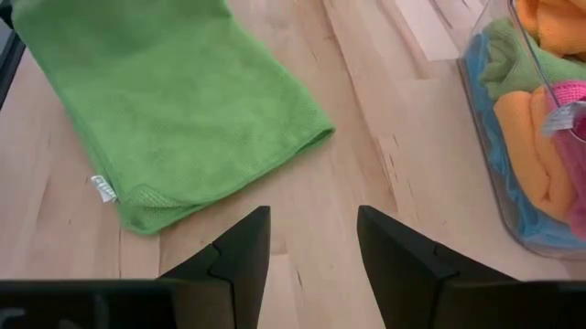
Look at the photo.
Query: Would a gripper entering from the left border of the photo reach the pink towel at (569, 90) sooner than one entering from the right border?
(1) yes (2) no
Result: 2
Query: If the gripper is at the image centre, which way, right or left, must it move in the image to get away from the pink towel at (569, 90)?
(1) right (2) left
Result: 2
